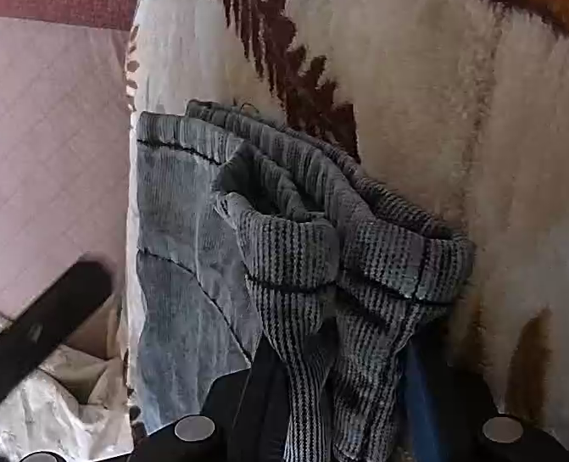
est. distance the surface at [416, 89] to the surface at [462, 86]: 14 mm
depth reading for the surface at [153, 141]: 204 mm
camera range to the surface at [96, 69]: 452 mm
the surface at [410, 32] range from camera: 108 mm
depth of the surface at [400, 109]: 113 mm
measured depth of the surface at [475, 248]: 94 mm
